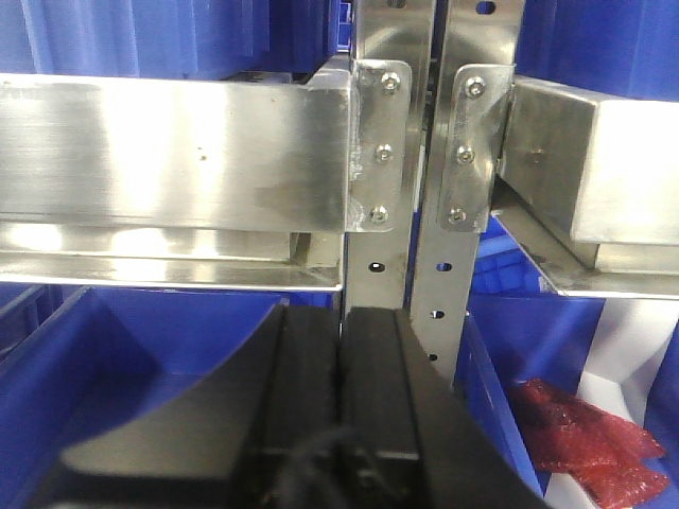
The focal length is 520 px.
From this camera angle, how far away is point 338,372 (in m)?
0.095

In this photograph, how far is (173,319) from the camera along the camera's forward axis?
2.965 feet

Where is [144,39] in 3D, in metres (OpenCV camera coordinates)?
(-0.094, -0.100, 0.274)

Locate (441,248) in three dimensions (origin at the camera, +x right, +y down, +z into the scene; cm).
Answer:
(9.1, 1.4, 41.4)

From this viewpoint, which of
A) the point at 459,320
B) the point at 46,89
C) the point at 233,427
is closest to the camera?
the point at 233,427

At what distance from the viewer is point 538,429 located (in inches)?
32.85

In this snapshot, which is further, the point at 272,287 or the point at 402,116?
the point at 402,116

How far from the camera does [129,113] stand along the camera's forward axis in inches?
8.99

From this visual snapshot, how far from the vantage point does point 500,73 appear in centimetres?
34.8

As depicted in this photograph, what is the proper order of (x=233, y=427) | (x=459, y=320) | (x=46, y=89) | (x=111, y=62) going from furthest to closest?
(x=459, y=320) → (x=111, y=62) → (x=46, y=89) → (x=233, y=427)

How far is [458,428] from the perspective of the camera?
0.257ft

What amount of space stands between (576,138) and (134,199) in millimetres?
210

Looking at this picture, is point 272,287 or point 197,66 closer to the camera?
point 272,287

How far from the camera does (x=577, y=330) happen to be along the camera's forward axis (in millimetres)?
958

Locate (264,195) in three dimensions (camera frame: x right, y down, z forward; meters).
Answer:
(-0.029, -0.017, 0.243)

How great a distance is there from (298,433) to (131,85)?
19.0cm

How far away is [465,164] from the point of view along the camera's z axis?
37.8cm

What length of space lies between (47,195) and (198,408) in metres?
0.203

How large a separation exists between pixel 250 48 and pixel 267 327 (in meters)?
0.507

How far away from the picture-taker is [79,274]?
0.864 feet

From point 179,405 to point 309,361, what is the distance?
26mm

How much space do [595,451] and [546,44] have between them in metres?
0.596

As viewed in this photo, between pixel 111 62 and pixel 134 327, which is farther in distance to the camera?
pixel 134 327
